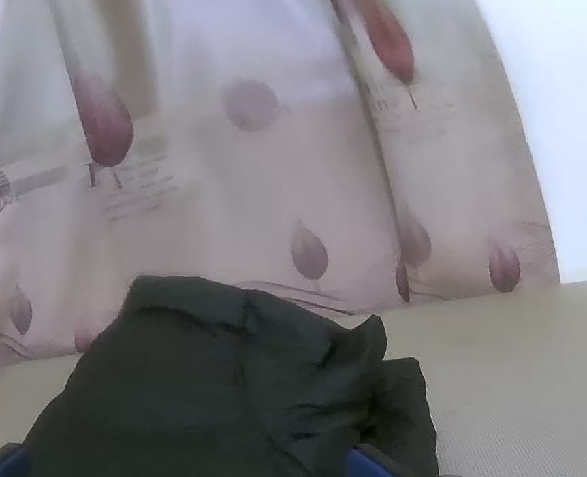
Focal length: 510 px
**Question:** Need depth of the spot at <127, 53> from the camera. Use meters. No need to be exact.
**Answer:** 0.66 m

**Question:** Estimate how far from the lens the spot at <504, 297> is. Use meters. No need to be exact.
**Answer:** 0.70 m

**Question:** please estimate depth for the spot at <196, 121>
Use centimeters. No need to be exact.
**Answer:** 70 cm

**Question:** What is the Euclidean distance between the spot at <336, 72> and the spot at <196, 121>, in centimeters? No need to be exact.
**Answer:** 21 cm

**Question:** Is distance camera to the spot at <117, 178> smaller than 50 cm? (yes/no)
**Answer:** no

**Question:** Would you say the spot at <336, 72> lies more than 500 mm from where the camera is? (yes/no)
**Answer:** yes

